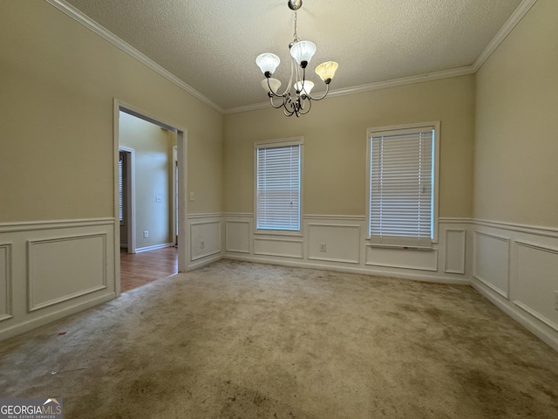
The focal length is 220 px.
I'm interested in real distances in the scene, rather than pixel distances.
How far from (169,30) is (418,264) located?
13.6 ft

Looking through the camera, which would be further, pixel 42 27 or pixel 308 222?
pixel 308 222

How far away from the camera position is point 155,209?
5.46 meters

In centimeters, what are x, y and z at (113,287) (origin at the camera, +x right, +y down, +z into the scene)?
(-185, 87, 250)

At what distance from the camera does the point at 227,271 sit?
3504 millimetres

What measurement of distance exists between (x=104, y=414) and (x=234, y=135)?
12.9 feet

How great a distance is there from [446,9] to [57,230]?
159 inches

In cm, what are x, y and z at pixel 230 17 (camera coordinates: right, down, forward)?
(-46, -182, 212)

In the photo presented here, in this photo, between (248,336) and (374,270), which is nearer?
(248,336)

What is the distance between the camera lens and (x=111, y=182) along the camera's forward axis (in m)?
2.44

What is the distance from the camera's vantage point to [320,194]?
11.9ft

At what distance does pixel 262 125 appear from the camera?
13.1 feet

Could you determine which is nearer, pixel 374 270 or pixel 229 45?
pixel 229 45

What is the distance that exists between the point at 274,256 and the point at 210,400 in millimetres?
2774

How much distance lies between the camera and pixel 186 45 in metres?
2.53

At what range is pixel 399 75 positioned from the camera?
3.09 meters

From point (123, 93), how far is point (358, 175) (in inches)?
126

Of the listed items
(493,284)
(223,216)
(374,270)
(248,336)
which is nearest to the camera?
(248,336)

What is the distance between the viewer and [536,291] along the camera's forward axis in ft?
6.15

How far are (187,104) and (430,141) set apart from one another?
3596 millimetres

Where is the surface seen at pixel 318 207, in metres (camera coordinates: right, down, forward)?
(0.65, -0.04, 3.65)

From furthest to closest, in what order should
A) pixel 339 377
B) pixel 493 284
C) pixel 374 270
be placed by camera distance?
pixel 374 270
pixel 493 284
pixel 339 377

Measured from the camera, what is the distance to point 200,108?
375 centimetres
